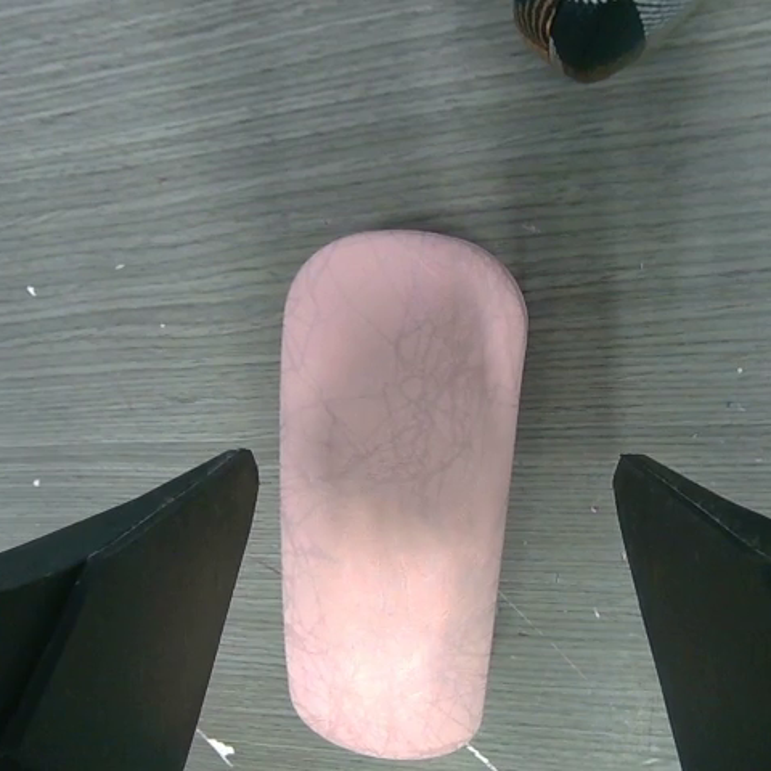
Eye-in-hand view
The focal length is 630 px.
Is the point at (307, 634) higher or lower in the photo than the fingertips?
lower
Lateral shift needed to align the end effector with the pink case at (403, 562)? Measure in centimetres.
0.8 cm to the left
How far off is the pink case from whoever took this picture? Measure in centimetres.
around 16.0 cm
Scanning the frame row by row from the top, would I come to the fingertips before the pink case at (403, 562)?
yes
